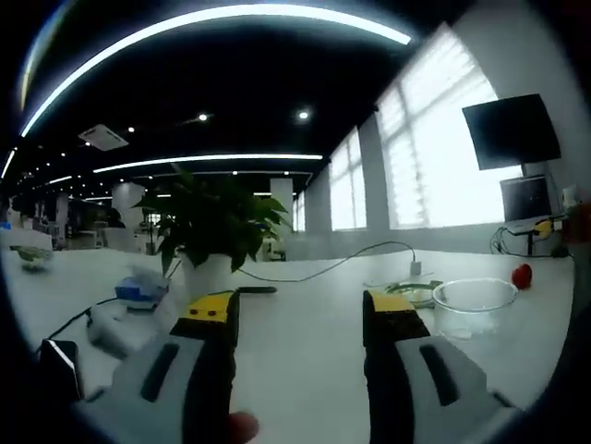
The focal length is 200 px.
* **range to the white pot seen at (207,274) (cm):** 40
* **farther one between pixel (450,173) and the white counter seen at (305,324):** pixel (450,173)
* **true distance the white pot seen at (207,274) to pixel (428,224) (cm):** 190
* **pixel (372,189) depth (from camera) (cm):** 269
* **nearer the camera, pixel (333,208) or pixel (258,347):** pixel (258,347)
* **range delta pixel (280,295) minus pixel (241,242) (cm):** 8
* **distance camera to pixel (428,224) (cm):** 161
